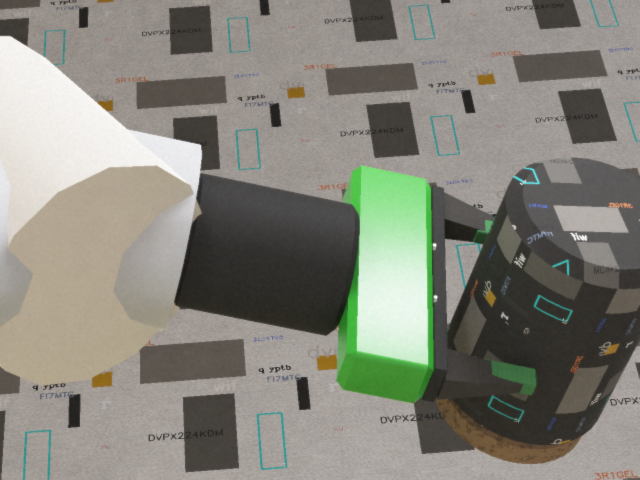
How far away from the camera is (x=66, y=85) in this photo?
0.846 metres

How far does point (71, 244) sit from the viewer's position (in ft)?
2.607

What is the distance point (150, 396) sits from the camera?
7.229ft

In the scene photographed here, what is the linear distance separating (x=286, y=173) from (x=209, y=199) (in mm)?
1660

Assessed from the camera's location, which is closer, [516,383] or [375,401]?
[516,383]

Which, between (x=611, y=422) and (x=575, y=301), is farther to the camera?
(x=611, y=422)

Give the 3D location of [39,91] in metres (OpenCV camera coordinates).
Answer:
(-0.121, -0.064, 0.830)

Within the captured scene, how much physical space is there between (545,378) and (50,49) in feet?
6.402

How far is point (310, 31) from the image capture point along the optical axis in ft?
8.969

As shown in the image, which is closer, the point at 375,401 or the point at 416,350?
the point at 416,350

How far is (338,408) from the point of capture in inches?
85.86

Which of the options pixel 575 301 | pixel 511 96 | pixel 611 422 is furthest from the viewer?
pixel 511 96

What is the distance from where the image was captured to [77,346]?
2.723 ft

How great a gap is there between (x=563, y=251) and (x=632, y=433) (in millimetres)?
1360

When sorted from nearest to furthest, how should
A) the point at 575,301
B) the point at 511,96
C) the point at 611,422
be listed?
the point at 575,301 < the point at 611,422 < the point at 511,96

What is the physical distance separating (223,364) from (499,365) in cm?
140.8

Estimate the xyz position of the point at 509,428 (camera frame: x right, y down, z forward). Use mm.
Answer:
(87, 86, 881)

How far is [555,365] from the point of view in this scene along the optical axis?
85.0 cm

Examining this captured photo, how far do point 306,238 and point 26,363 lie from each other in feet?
0.433

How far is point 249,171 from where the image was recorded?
2503 millimetres

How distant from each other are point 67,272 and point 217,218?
7.3 centimetres

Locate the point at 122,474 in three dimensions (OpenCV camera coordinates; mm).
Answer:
(-217, 257, 2115)

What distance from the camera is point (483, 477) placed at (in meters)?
2.097
